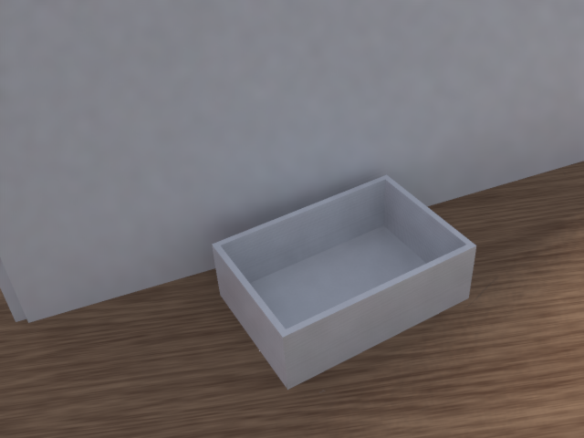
The image puts the surface at 458,82 at a depth of 38.5 centimeters.
The tray near 340,268 and the surface at 151,7 differ in depth, and the closer of them is the surface at 151,7.
Checking the surface at 413,246 against the surface at 8,61, the one with less depth is the surface at 8,61.
From the lens, the surface at 307,90 is about 35.2 centimeters away.
The distance from the camera to the surface at 400,128 is 38.9 centimeters.
The Euclidean distance from the surface at 307,90 to the tray near 340,268 measures 10.4 centimeters.
The estimated distance from the surface at 151,7 to the surface at 8,61 is 6.6 centimeters.
The scene depth at the surface at 551,39 is 39.2 centimeters.
